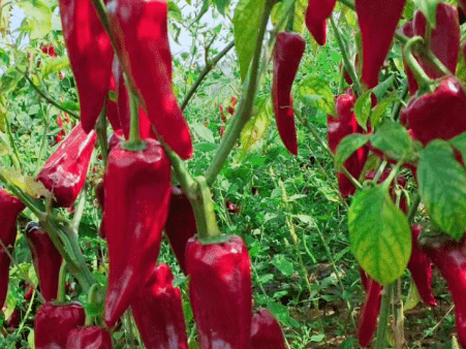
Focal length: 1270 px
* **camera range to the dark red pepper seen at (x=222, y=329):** 77.3 cm.
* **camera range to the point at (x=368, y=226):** 76.4 cm.
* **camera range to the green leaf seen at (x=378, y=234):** 76.3 cm.
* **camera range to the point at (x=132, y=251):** 77.1 cm.
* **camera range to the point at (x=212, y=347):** 77.7 cm.
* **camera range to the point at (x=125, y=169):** 75.8 cm.
